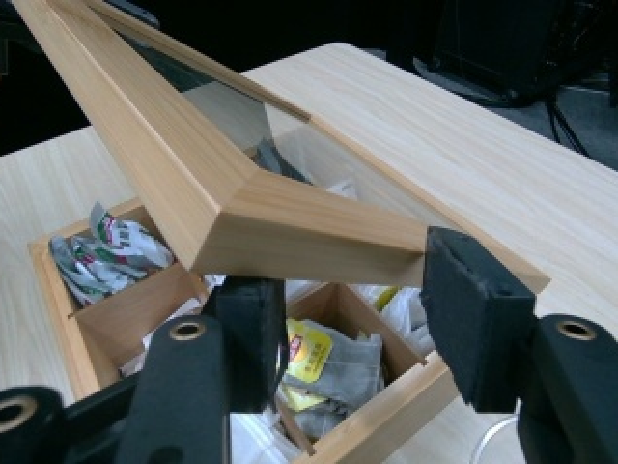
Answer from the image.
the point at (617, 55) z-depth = 154 centimetres
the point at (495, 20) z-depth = 152 centimetres
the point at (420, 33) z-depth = 174 centimetres
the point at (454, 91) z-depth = 171 centimetres
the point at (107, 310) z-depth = 25 centimetres
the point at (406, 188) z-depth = 30 centimetres
